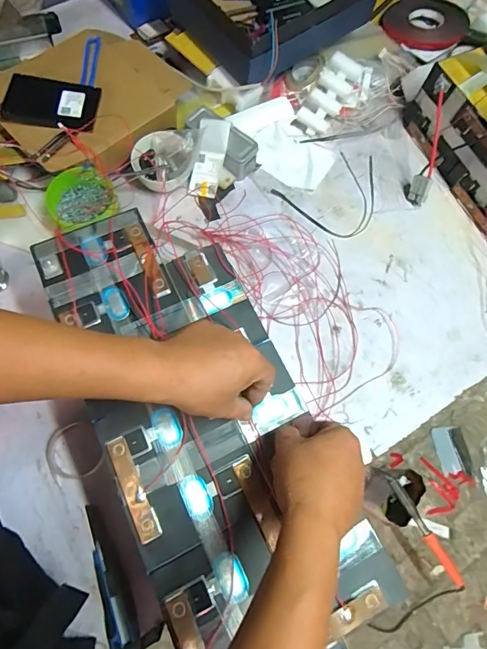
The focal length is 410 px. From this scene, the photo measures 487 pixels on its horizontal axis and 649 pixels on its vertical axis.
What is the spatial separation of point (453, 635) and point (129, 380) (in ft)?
4.537

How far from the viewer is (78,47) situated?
30.95 inches

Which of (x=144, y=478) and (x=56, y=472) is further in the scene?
(x=56, y=472)

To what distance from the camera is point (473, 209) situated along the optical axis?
2.664ft

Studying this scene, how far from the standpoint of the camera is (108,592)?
592 mm

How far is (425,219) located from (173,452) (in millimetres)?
648

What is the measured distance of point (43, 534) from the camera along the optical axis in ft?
1.995

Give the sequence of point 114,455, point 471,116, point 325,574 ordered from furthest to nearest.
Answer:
1. point 471,116
2. point 114,455
3. point 325,574

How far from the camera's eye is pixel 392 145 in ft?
2.807

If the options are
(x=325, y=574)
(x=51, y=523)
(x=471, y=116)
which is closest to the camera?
(x=325, y=574)

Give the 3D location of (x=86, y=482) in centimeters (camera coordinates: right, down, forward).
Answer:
(-23.5, 23.4, 62.9)

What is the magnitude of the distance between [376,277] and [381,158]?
27.1 centimetres

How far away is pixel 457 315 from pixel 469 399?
0.833 m

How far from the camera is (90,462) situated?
2.091ft

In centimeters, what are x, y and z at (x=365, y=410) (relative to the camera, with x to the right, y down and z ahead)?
(19.7, 13.8, 69.9)

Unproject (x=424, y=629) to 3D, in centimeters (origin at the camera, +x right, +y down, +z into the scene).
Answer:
(49.7, 83.7, 124.1)

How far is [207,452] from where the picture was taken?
0.471 m

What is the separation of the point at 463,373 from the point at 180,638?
0.575 meters

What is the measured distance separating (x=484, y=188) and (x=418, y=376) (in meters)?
0.372

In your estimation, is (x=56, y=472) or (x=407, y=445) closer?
(x=56, y=472)

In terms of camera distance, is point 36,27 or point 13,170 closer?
point 13,170

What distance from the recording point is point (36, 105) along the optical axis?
0.727 m

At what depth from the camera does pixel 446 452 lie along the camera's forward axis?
1.396 meters
